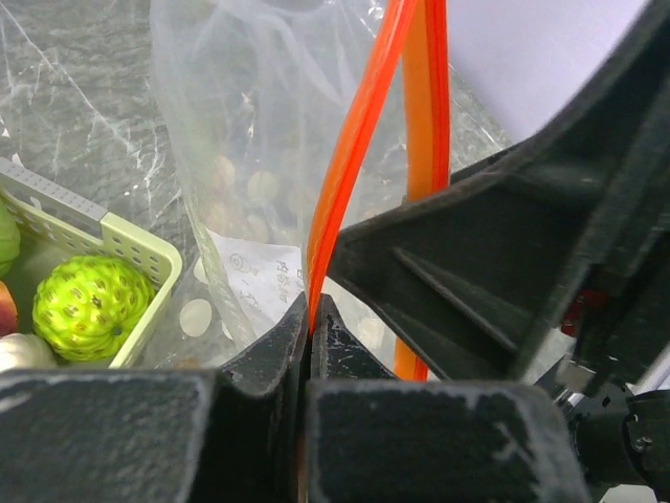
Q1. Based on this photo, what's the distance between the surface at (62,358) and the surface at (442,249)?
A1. 10.8 in

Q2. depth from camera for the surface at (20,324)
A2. 11.8 in

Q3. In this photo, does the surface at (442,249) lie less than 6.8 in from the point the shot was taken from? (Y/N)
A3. Y

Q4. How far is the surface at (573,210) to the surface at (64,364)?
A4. 12.2 in

